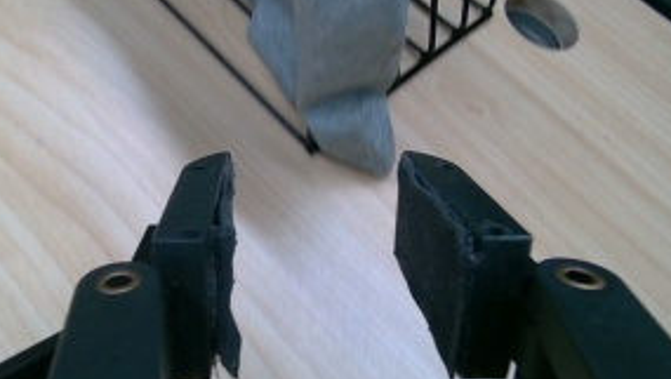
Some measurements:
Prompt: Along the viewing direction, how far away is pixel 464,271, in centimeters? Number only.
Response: 7.5

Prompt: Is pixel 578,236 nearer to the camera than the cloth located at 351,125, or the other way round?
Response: cloth located at 351,125

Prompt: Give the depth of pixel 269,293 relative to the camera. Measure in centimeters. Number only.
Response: 20.4

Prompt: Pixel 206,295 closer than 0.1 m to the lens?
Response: yes

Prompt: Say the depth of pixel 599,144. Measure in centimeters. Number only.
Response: 29.3

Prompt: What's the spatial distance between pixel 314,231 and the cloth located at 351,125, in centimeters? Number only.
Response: 4.8

